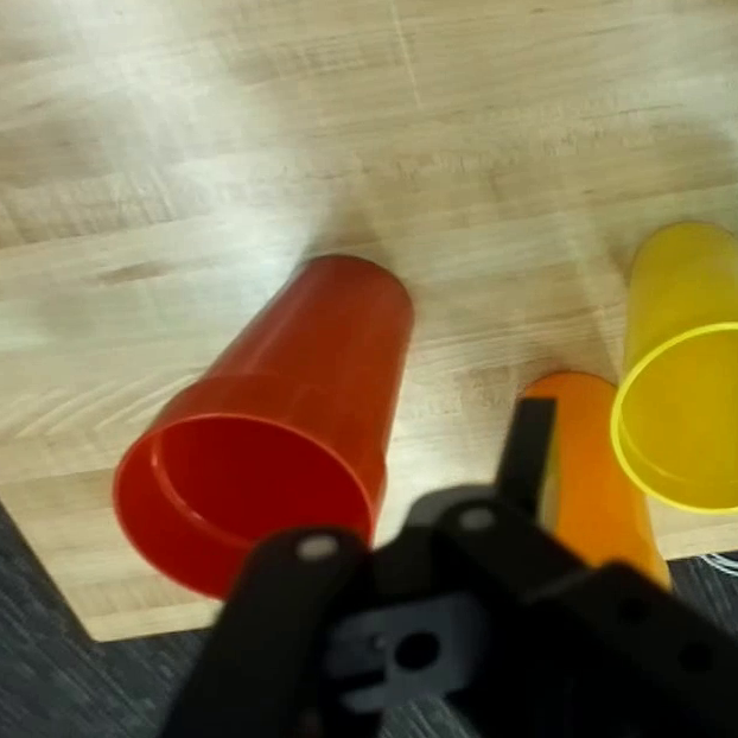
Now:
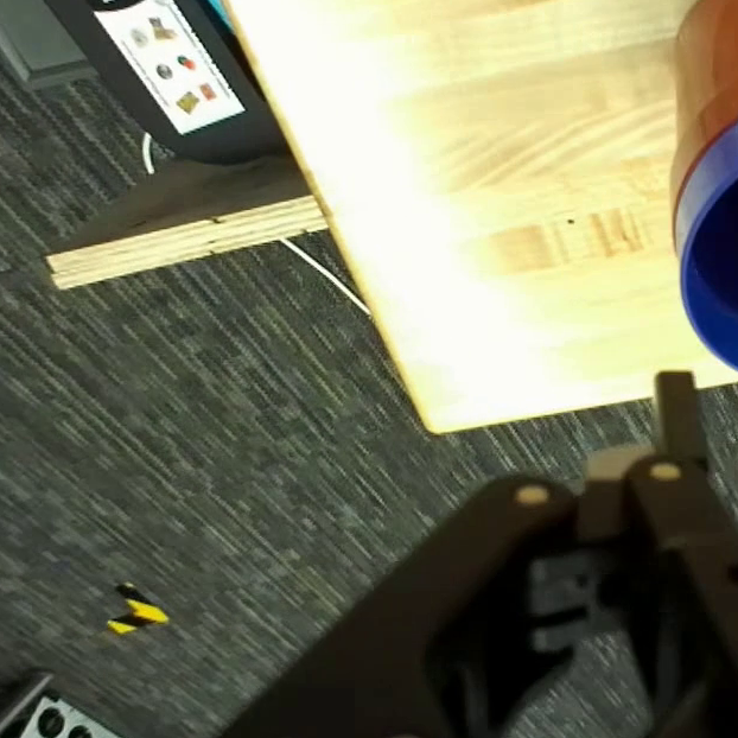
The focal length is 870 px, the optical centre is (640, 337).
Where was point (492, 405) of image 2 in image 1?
[144, 618]
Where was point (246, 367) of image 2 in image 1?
hidden
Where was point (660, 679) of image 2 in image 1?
on the gripper
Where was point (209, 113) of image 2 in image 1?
hidden
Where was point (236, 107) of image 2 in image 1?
hidden
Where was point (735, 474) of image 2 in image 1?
hidden
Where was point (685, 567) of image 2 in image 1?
on the gripper
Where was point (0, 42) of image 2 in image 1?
out of view
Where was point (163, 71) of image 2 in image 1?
out of view
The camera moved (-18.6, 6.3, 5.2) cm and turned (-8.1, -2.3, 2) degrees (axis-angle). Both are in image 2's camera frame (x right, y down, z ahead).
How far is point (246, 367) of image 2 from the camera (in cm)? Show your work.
In image 1: hidden, so can't triangulate
Depth ≈ 175.4 cm
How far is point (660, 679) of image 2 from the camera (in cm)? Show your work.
In image 1: it moves with the camera, so can't triangulate
Depth ≈ 10.8 cm
